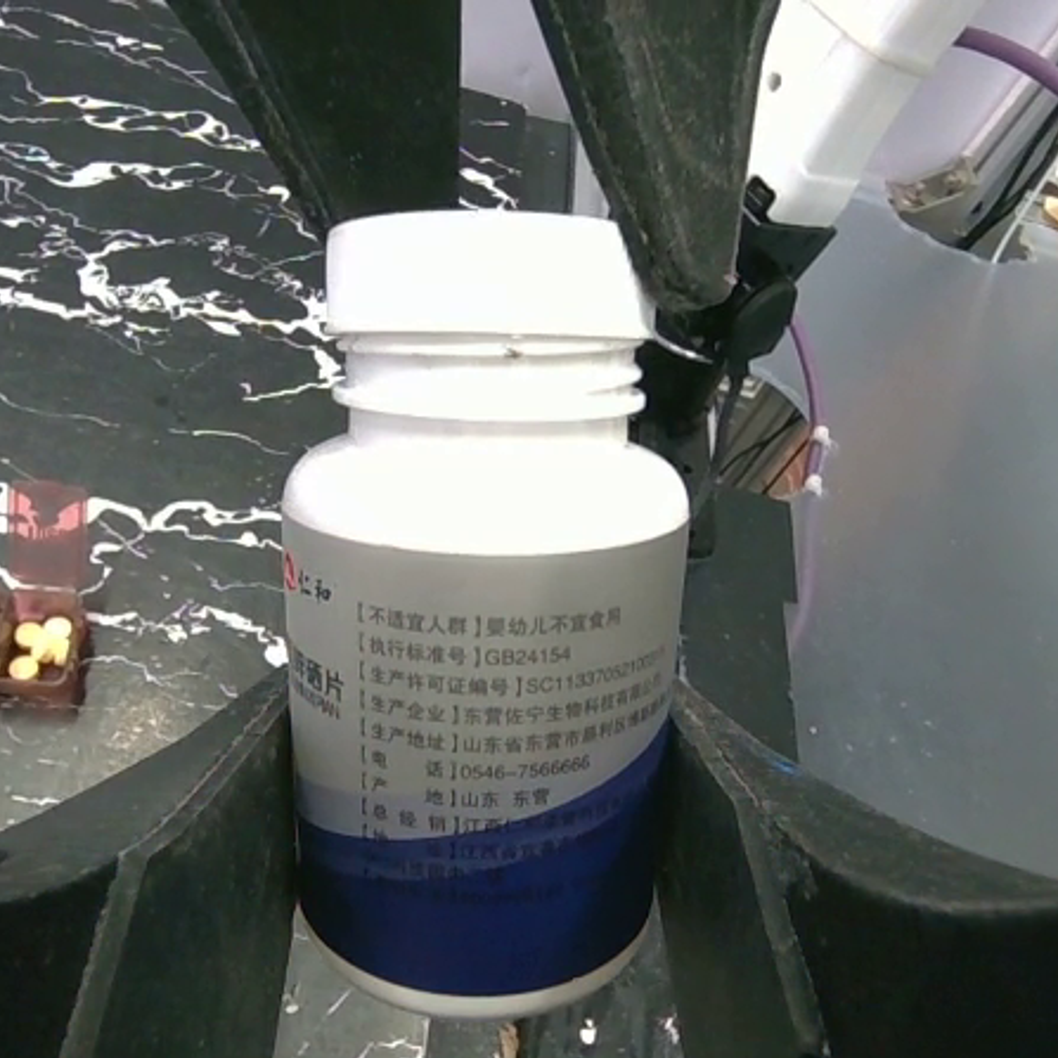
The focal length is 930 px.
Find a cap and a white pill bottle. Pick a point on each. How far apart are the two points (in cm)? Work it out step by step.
Cap: pixel (462, 271), depth: about 9.2 cm
White pill bottle: pixel (488, 543), depth: about 9.4 cm
Gap in the image plane: about 2.7 cm
Depth gap = 9.4 - 9.2 = 0.2 cm
Total distance = sqrt(gap in the image plane^2 + depth gap^2) = sqrt(2.7^2 + 0.2^2) = 2.7 cm
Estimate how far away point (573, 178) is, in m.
0.60
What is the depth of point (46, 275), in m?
0.45
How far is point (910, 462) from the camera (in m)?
0.54
